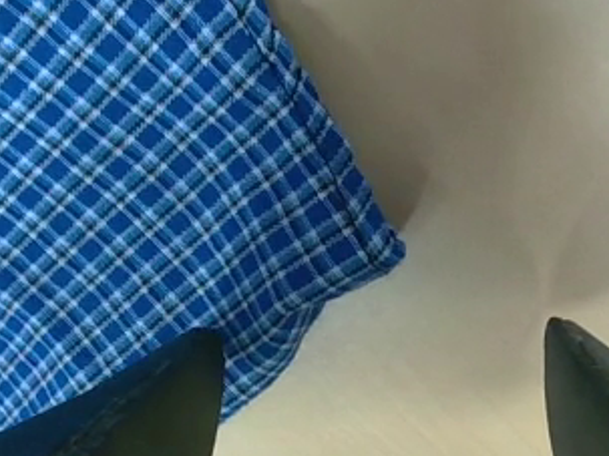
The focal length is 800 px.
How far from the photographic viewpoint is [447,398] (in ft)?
0.58

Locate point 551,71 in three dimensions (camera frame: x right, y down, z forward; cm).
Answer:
(4.4, -2.8, 13.7)

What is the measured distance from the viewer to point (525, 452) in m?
0.18

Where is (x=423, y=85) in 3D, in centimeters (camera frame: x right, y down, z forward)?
(2.1, -2.5, 14.1)

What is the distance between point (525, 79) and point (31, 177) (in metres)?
0.09

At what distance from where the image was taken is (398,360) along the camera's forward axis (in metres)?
0.17

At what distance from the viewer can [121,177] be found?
0.15 m

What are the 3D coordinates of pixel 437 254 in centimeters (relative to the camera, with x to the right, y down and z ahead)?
(2.7, 0.5, 15.8)

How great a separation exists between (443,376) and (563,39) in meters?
0.08

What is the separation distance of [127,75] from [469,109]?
0.06 meters

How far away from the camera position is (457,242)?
156mm

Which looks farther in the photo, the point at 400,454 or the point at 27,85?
the point at 400,454

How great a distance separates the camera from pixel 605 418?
0.10 metres

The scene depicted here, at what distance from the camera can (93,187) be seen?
155mm

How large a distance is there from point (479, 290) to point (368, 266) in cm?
2.6

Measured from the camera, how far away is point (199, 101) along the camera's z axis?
0.472 ft

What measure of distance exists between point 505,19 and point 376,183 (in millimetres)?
39

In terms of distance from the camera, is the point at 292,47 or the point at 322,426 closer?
the point at 292,47

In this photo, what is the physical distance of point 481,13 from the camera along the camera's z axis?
133mm

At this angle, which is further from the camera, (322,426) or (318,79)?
(322,426)
